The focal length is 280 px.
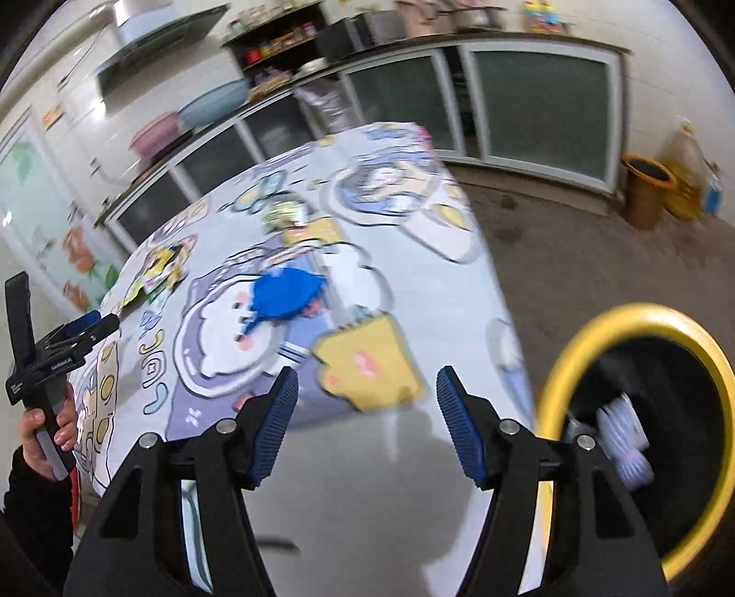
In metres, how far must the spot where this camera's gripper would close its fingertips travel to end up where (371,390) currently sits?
0.057

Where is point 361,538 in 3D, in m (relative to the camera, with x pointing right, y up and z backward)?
(-0.003, -0.134, -0.115)

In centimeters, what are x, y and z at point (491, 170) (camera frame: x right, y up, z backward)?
(58.2, 59.7, -112.8)

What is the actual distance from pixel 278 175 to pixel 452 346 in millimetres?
518

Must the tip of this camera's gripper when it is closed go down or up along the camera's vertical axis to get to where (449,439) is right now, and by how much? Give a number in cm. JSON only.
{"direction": "down", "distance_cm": 4.6}

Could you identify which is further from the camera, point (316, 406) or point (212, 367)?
point (212, 367)

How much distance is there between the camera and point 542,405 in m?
0.171

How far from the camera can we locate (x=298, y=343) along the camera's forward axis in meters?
0.229

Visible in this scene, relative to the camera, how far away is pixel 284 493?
14.3 cm

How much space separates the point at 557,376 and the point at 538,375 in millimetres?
554

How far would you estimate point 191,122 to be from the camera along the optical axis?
119.5cm

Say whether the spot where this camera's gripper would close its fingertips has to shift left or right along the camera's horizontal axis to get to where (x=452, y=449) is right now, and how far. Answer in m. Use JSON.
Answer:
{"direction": "right", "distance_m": 0.048}

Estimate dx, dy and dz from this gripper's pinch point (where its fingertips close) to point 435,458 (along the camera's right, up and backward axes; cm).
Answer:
(3.8, -5.5, -1.0)

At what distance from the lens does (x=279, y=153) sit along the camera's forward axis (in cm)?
160.5

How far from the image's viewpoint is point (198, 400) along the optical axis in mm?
219

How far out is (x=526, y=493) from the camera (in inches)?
1.86

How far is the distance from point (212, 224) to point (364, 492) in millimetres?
547

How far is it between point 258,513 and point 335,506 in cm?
5.6

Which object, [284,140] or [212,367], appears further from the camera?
[284,140]

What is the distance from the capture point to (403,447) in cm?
14.9

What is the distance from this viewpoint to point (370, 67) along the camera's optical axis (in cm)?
104.8

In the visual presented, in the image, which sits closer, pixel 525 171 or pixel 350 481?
pixel 350 481

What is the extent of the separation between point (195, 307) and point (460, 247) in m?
0.327

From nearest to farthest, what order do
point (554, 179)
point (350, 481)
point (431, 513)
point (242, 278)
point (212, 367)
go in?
1. point (431, 513)
2. point (350, 481)
3. point (212, 367)
4. point (242, 278)
5. point (554, 179)

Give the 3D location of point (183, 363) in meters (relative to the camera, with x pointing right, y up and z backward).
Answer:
(-0.203, -0.072, -0.259)

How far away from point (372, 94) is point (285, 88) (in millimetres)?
642

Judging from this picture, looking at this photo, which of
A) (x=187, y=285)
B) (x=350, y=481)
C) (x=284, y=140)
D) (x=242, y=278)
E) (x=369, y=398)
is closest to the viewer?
(x=350, y=481)
